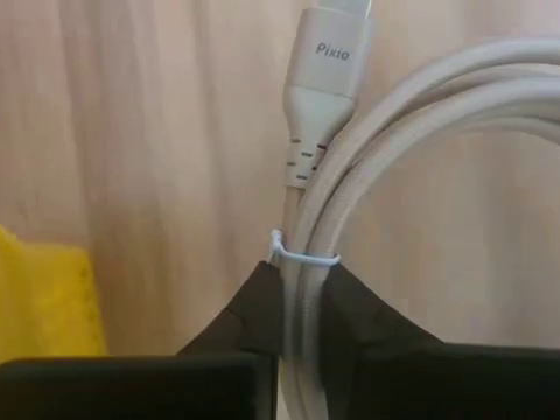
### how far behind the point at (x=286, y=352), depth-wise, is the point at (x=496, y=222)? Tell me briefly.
1.6 inches more distance.

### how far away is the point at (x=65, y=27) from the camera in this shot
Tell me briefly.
5.0 inches, roughly.

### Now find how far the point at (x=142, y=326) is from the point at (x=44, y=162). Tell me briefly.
approx 2.7 inches

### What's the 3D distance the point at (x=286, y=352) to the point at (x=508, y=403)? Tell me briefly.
Looks like 2.4 inches.

